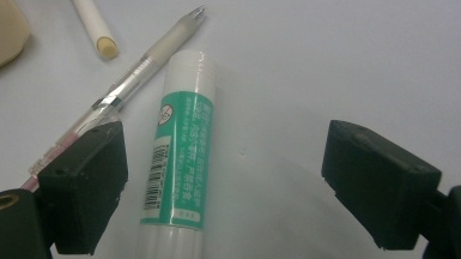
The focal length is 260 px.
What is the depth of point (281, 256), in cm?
10.5
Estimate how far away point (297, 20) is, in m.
0.163
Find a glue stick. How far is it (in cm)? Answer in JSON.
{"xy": [169, 247], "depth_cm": 8.9}
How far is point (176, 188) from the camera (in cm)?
9.7
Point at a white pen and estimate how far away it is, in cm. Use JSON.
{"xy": [99, 35], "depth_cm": 16.0}
